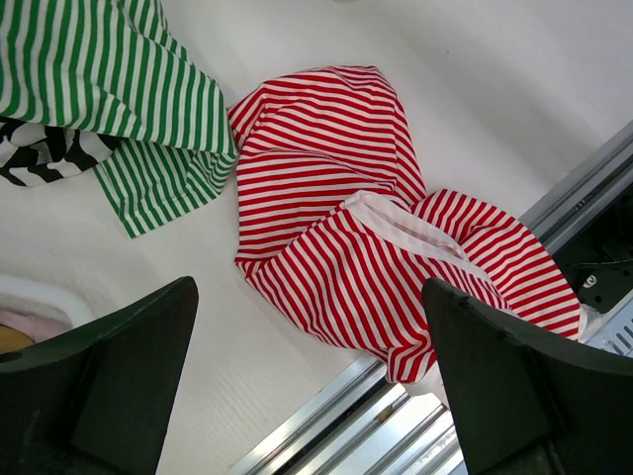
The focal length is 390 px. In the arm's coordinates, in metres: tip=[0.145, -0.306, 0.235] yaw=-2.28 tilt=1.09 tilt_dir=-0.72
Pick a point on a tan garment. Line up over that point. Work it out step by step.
Tan garment: pixel (14, 340)
Spot straight below the gripper: (309, 312)
Offset right in the picture ≈ -0.238 m
Offset up in the picture ≈ -0.026 m
Picture right, in the arm's axes = (cos(yaw), sin(yaw)) = (cos(-2.28), sin(-2.28)) = (-0.651, -0.759)
Picture up, in the arm's axes = (-sin(yaw), cos(yaw)) = (0.759, -0.651)
Move = offset right × picture right + offset up × picture up = -0.238 × (-0.651, -0.759) + (-0.026) × (0.759, -0.651) = (0.135, 0.198) m
Target = tip + move = (0.145, -0.306) + (0.135, 0.198) = (0.280, -0.108) m
Distance to move = √(0.135² + 0.198²) = 0.240 m
Already lined up (within 0.02 m)? 0.240 ≥ 0.02, so no
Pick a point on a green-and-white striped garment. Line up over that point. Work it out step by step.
Green-and-white striped garment: pixel (100, 66)
Spot straight below the gripper: (309, 312)
Offset right in the picture ≈ -0.166 m
Offset up in the picture ≈ 0.181 m
Picture right, in the arm's axes = (cos(yaw), sin(yaw)) = (cos(-2.28), sin(-2.28)) = (-0.651, -0.759)
Picture up, in the arm's axes = (-sin(yaw), cos(yaw)) = (0.759, -0.651)
Move = offset right × picture right + offset up × picture up = -0.166 × (-0.651, -0.759) + 0.181 × (0.759, -0.651) = (0.245, 0.008) m
Target = tip + move = (0.145, -0.306) + (0.245, 0.008) = (0.390, -0.298) m
Distance to move = √(0.245² + 0.008²) = 0.245 m
Already lined up (within 0.02 m)? 0.245 ≥ 0.02, so no
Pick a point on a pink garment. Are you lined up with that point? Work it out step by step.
Pink garment: pixel (41, 329)
Spot straight below the gripper: (309, 312)
Offset right in the picture ≈ -0.232 m
Offset up in the picture ≈ -0.017 m
Picture right, in the arm's axes = (cos(yaw), sin(yaw)) = (cos(-2.28), sin(-2.28)) = (-0.651, -0.759)
Picture up, in the arm's axes = (-sin(yaw), cos(yaw)) = (0.759, -0.651)
Move = offset right × picture right + offset up × picture up = -0.232 × (-0.651, -0.759) + (-0.017) × (0.759, -0.651) = (0.138, 0.187) m
Target = tip + move = (0.145, -0.306) + (0.138, 0.187) = (0.283, -0.119) m
Distance to move = √(0.138² + 0.187²) = 0.232 m
Lined up (within 0.02 m)? 0.232 ≥ 0.02, so no
